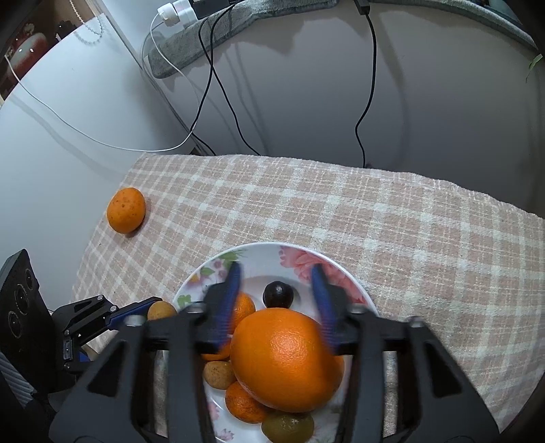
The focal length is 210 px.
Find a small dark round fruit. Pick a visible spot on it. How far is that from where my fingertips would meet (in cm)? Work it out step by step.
Where the fingertips would meet: at (276, 273), depth: about 12.9 cm
Small dark round fruit: at (278, 294), depth: about 14.2 cm
Ahead = object depth - fingertip depth = 14.2 - 12.9 = 1.3 cm
Right of the fingertips: about 0.2 cm
Down from the fingertips: about 2.0 cm
Total distance = sqrt(ahead^2 + right^2 + down^2) = sqrt(1.3^2 + 0.2^2 + 2.0^2) = 2.4 cm
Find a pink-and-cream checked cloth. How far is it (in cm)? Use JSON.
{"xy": [391, 238], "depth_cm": 16.3}
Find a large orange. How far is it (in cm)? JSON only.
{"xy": [284, 357], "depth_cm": 8.8}
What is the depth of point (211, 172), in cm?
28.2
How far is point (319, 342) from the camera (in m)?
0.095
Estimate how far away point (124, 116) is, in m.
0.355
